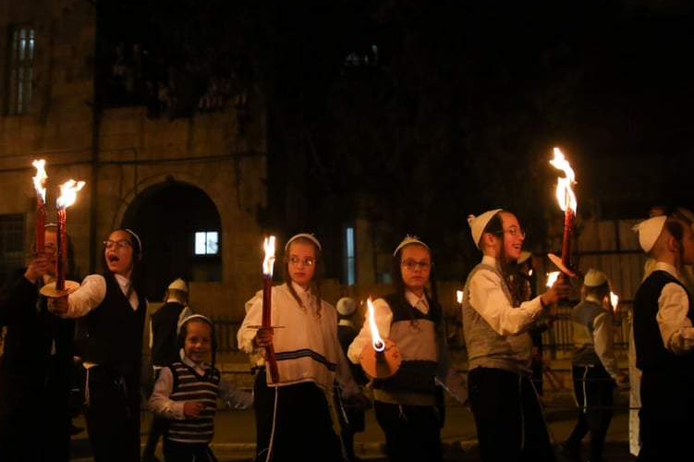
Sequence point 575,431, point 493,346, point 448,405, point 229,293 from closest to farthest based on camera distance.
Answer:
1. point 493,346
2. point 575,431
3. point 448,405
4. point 229,293

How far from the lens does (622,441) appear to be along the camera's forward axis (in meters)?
11.3

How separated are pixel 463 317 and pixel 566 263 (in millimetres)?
1192

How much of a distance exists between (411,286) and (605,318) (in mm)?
4483

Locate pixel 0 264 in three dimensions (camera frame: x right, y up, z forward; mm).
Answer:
(-9393, -915, 22789)

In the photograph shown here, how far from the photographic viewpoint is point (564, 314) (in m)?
16.7

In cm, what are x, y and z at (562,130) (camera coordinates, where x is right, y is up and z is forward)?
(460, 214, 1860)

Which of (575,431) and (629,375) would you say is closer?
(629,375)

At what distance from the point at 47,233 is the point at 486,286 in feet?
9.00

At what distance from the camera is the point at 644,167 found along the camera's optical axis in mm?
21834

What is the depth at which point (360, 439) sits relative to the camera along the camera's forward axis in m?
11.2

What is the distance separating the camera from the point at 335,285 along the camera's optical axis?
18.4 metres

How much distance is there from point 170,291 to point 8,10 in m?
16.6

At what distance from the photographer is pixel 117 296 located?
17.1 feet

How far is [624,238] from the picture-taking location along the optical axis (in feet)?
63.2

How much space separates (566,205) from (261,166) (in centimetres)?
1789

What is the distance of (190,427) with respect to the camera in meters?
5.47

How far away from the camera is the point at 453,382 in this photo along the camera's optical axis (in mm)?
5406

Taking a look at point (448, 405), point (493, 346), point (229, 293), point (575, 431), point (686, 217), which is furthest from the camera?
point (229, 293)

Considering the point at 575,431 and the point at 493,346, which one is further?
the point at 575,431

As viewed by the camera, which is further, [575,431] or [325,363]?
[575,431]

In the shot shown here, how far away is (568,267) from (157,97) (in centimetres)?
1993

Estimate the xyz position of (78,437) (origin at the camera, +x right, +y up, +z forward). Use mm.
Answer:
(-4201, -3228, 13108)
